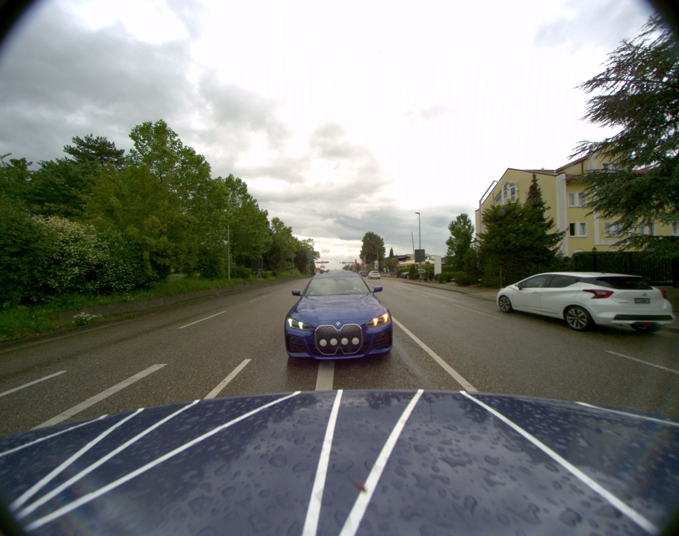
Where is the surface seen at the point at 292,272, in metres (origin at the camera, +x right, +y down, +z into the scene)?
(-10.38, 0.36, 51.50)

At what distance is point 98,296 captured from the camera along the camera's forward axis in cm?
982

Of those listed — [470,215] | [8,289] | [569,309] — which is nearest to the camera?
[569,309]

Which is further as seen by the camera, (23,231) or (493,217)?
(493,217)

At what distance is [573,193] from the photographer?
24931 mm

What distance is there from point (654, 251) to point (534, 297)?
6393mm

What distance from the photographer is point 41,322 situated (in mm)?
7006

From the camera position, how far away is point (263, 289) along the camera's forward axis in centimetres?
2353

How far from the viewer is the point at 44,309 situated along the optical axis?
7.56 metres

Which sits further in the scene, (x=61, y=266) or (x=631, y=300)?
(x=61, y=266)

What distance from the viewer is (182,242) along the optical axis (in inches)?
486

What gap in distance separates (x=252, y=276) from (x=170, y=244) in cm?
1388

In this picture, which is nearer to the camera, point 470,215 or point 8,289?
point 8,289

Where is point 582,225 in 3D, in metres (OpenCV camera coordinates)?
(25.57, -4.76, 25.27)

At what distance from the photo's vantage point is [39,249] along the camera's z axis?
23.4 ft

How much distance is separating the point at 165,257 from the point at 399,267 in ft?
151

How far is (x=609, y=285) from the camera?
5.26 meters

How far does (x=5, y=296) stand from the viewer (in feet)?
22.5

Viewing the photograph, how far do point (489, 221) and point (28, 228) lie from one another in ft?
70.0

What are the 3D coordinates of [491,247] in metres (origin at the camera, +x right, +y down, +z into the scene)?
(9.63, -1.50, 15.28)

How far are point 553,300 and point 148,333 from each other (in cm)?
1158

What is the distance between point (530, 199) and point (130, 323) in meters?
24.2

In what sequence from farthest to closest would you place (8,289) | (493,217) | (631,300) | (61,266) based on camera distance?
(493,217)
(61,266)
(8,289)
(631,300)
